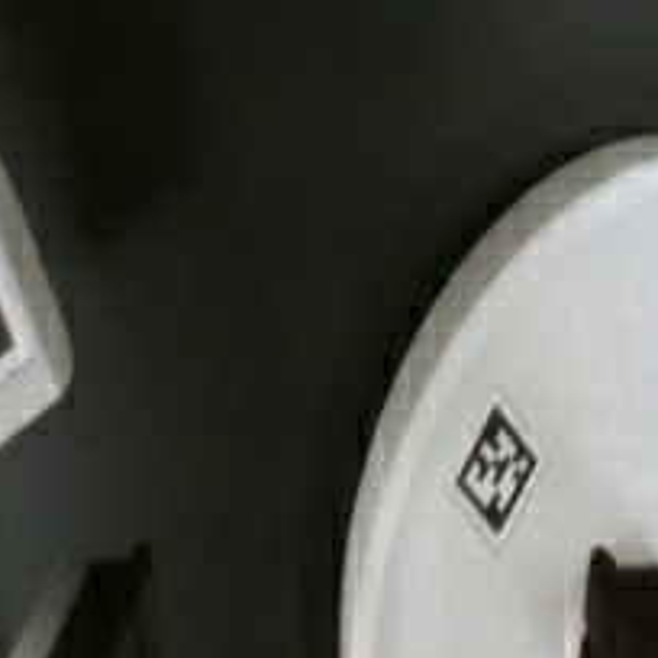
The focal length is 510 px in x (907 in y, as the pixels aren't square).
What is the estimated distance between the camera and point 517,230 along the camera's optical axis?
0.506 ft

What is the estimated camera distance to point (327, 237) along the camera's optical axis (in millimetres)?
156

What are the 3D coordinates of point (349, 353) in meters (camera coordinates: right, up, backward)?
(0.007, -0.004, -0.163)

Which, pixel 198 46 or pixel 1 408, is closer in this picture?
pixel 1 408

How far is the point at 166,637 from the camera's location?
0.570 feet

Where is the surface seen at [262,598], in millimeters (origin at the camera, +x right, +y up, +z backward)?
(-23, -52, -176)

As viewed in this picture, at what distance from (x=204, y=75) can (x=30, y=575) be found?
10.6cm

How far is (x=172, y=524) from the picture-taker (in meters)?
0.167

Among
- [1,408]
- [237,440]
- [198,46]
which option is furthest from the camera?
[237,440]

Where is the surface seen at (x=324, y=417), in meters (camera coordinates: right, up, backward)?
(-0.002, -0.016, -0.166)

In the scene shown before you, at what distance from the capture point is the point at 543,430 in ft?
0.567

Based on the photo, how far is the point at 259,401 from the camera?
0.535 ft

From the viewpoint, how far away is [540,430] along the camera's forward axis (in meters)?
0.173

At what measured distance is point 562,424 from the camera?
0.173 meters

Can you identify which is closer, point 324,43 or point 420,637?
point 324,43

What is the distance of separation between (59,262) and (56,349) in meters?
0.039

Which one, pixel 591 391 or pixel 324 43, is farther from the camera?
pixel 591 391

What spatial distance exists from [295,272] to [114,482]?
0.224ft

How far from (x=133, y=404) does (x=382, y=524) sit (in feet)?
0.261

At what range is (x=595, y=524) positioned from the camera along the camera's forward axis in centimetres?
18.2

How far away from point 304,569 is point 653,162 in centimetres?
13.1

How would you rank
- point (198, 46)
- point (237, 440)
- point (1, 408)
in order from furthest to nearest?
point (237, 440), point (198, 46), point (1, 408)

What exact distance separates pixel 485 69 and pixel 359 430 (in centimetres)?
7.5
